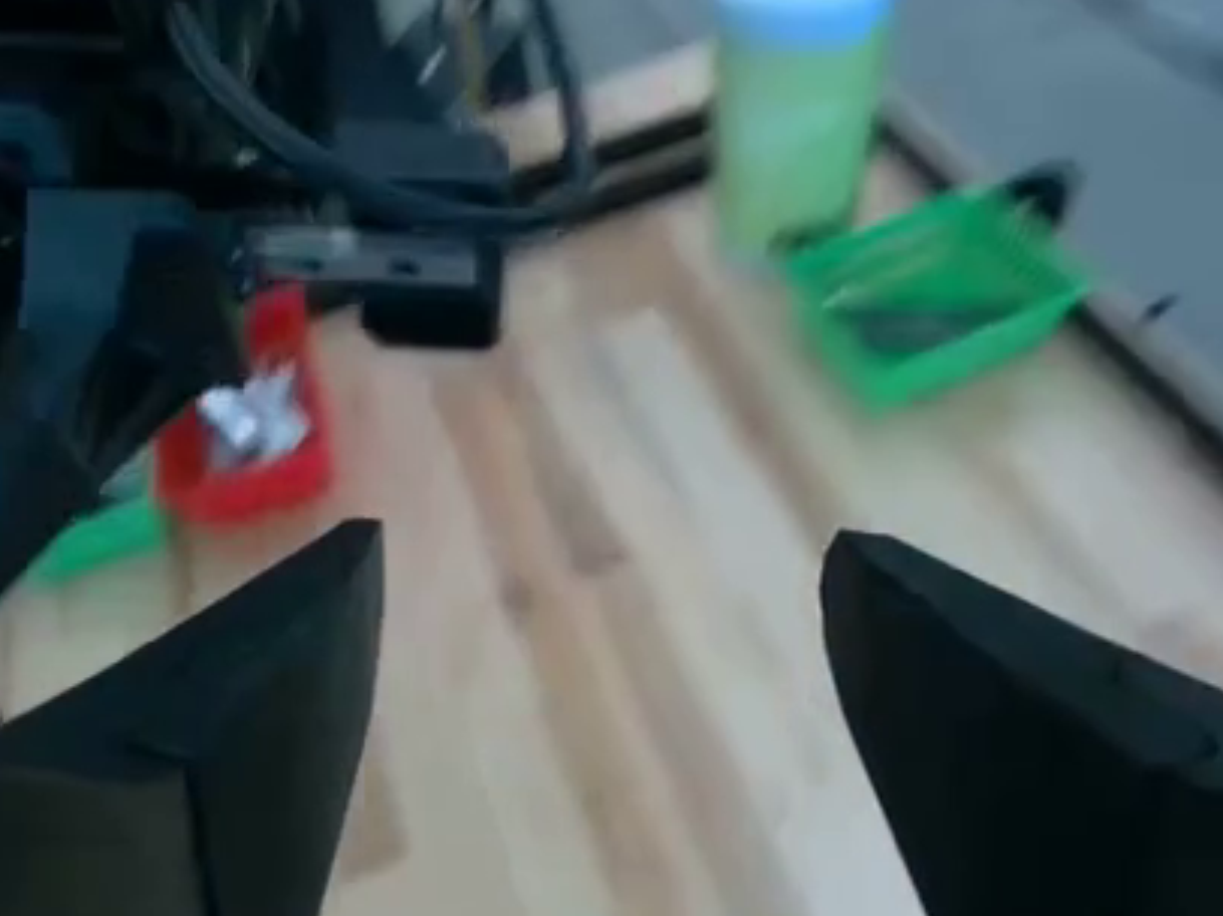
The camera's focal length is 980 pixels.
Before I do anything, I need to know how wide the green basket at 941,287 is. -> The real-world width of the green basket at 941,287 is close to 160 mm.
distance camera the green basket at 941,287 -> The distance from the camera to the green basket at 941,287 is 658 mm.
